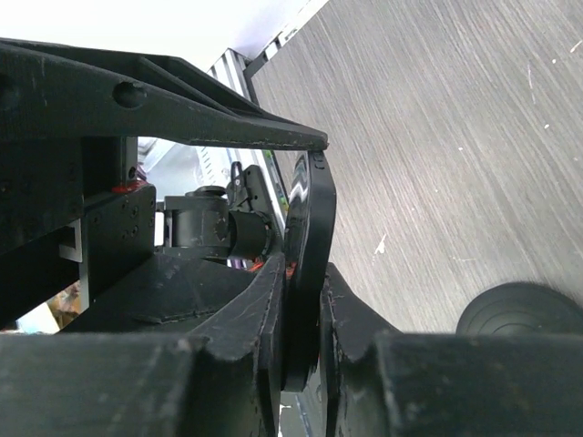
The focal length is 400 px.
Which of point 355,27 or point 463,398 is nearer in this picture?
point 463,398

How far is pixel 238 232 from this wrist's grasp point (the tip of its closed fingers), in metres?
0.337

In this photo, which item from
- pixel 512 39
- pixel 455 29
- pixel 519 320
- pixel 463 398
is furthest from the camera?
pixel 455 29

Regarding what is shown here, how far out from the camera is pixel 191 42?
60.8 centimetres

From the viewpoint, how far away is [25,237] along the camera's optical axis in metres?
0.126

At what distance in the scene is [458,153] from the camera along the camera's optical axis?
0.370 metres

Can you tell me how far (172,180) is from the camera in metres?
0.707

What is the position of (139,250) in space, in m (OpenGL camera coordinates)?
(-0.073, -0.016, -0.194)

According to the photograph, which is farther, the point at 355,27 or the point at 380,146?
the point at 355,27

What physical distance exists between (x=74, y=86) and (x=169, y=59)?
2.81 inches

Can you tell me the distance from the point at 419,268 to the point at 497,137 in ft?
0.466

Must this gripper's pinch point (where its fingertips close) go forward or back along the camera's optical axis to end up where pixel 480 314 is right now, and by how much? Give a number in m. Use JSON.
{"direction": "forward", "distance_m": 0.186}

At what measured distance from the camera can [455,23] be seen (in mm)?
384

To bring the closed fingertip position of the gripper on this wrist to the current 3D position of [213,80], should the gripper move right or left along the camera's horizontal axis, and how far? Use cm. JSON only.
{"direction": "left", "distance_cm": 3.8}

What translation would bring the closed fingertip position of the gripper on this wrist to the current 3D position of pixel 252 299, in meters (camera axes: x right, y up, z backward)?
(-0.014, -0.003, 0.050)

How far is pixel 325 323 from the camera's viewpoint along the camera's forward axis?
0.084 metres

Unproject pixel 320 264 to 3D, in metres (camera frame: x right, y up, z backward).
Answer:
(0.008, -0.013, -0.110)

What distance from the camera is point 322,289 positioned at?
10.9 cm

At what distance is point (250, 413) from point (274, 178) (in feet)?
1.599

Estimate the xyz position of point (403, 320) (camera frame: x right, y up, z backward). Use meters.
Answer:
(0.114, -0.103, -0.395)

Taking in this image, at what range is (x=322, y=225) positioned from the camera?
0.107 m

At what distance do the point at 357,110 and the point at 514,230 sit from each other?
0.218 metres

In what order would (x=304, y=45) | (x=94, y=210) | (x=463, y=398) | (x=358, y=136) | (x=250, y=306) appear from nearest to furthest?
1. (x=463, y=398)
2. (x=250, y=306)
3. (x=94, y=210)
4. (x=358, y=136)
5. (x=304, y=45)

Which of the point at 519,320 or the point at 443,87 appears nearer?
the point at 519,320

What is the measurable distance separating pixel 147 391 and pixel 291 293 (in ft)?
0.276

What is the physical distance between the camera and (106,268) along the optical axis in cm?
17.1

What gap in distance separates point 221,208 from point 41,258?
28.9 centimetres
